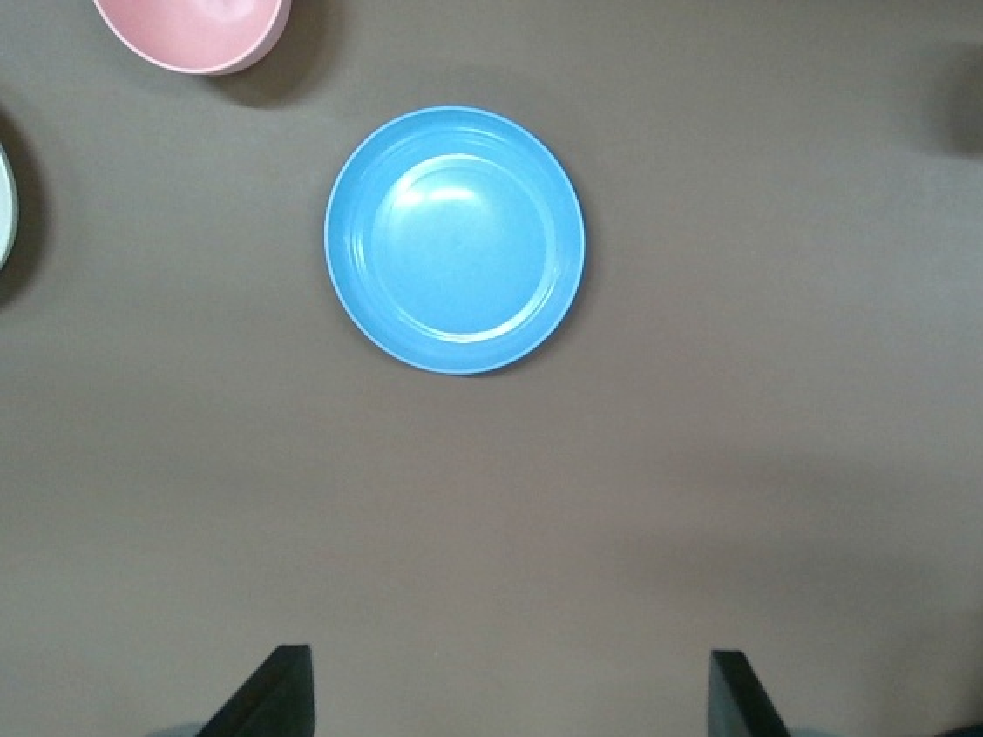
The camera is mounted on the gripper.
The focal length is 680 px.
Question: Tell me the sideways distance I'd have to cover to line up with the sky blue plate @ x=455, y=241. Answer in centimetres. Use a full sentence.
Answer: Measured sideways from the fingers, the position of the sky blue plate @ x=455, y=241 is 7.0 cm left.

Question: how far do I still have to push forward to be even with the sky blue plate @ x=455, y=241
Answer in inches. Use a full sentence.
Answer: For the fingertips to be even with the sky blue plate @ x=455, y=241, the arm must advance 15.4 in.

